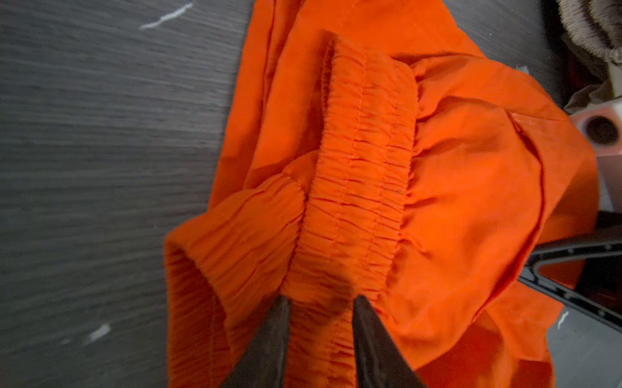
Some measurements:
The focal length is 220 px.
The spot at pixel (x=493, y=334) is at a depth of 159 mm.
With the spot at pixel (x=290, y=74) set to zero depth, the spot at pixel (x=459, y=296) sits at 26 mm.
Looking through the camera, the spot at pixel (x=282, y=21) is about 110 mm away.
